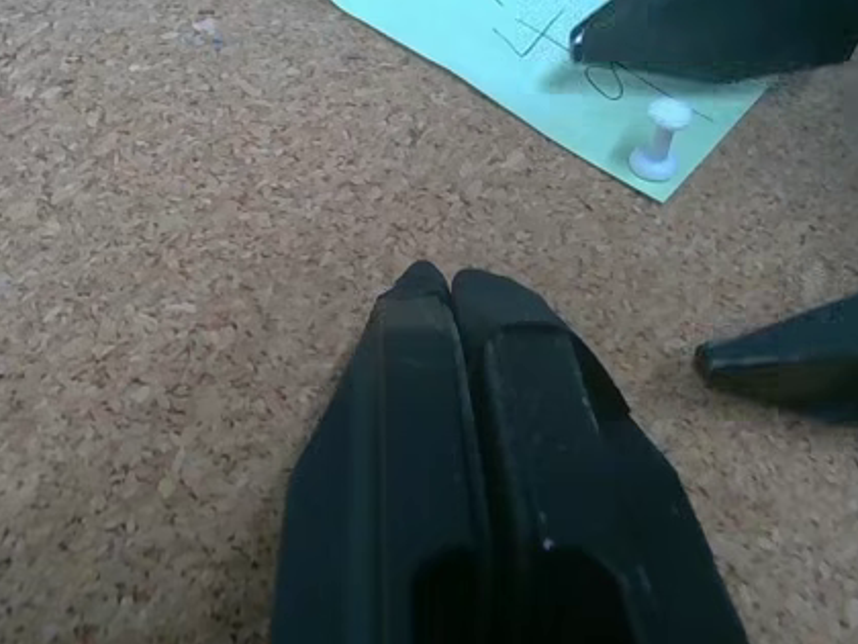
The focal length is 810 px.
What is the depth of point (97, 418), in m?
0.092
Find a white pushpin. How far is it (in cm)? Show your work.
Position in the image: (652, 162)
Edges: (647, 179), (674, 98)
Size in the image = √((674 - 647)² + (179 - 98)²) = 85 px
Physical size ≈ 1.4 cm
Depth = focal length × physical size / size in the image = 810 × 1.4 / 85 = 13.3 cm
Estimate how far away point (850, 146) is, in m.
0.144
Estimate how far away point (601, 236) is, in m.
0.121
